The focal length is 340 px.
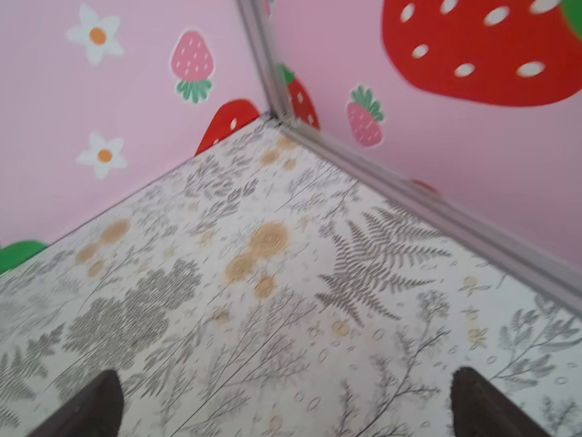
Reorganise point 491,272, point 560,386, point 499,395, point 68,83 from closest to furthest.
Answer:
point 499,395, point 560,386, point 491,272, point 68,83

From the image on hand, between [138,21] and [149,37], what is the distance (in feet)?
0.069

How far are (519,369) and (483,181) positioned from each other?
6.27 inches

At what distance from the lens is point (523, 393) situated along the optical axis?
0.218 metres

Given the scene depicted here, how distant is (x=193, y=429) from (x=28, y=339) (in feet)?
0.739

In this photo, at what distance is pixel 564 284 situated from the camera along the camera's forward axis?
0.271 m

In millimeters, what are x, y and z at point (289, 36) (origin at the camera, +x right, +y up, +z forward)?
(-3, 242, 463)

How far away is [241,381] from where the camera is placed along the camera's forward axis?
0.881ft

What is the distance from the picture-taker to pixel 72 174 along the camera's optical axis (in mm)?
467

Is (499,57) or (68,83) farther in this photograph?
(68,83)

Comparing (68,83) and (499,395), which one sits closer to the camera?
(499,395)

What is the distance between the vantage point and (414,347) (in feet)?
0.828

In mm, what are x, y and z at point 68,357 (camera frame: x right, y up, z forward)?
(-211, -122, 326)

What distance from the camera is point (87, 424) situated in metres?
0.081

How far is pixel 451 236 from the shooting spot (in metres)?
0.307

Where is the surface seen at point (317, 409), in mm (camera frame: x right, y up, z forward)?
(18, -122, 243)

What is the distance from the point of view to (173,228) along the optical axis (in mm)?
412

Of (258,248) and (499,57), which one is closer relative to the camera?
(499,57)

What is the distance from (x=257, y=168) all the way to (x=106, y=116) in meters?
0.222

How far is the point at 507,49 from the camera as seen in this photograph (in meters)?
0.237

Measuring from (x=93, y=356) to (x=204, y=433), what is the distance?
0.463ft

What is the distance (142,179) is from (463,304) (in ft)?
1.512

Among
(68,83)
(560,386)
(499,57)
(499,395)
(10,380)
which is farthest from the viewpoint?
(68,83)
